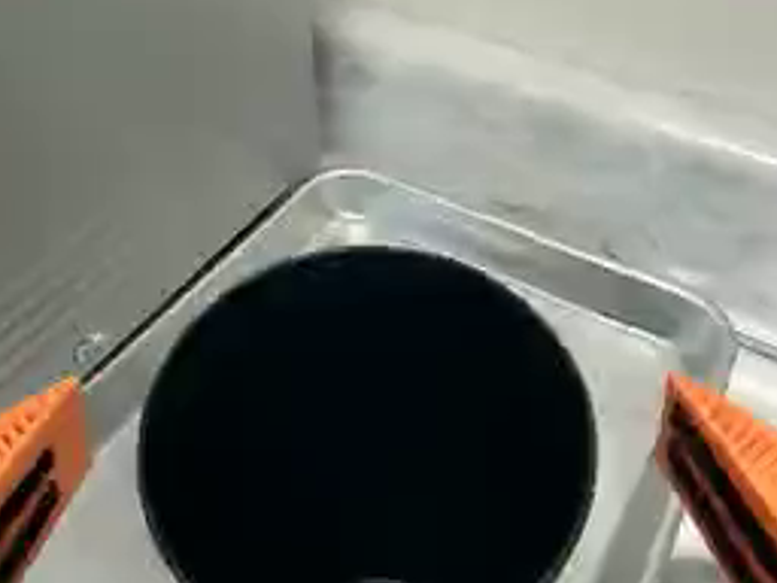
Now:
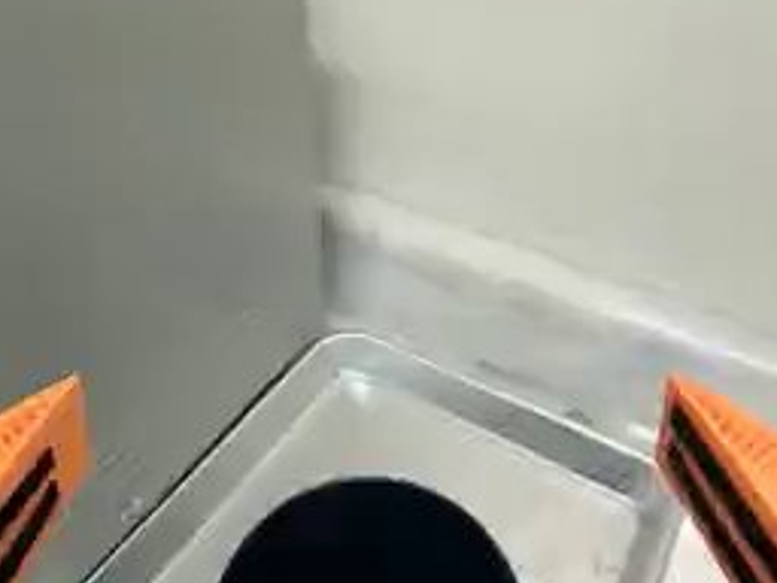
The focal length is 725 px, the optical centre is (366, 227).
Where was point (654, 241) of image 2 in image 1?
[708, 37]
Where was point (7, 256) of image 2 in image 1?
out of view
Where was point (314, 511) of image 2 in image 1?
[299, 289]
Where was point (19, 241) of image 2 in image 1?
out of view
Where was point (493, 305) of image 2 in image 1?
[511, 128]
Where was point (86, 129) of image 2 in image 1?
out of view
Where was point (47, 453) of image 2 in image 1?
on the gripper
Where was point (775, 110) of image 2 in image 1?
out of view
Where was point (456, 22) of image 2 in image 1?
out of view
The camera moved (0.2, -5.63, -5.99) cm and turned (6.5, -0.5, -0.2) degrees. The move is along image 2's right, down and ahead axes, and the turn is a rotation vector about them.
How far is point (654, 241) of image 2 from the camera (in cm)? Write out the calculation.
Same point in image 1: (708, 37)
Lens distortion: small
Corrected for the turn = (708, 37) rotated by (-6.5, 0.5, 0.2) degrees = (708, 123)
Disparity in y = 123 - 241 = -118 px
Pixels from centre = 123 - 227 = -104 px
Depth = (focal length * move down - pixels from centre * move ahead) / disparity = (725 * (-5.63) - (-104) * (-5.99)) / (-118) = (-4081.75 - 622.96) / (-118) = -4704.71 / (-118) = 39.9 cm
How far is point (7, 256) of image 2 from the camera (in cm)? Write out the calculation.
Same point in image 1: out of view, so can't triangulate
Estimated depth: about 25.5 cm
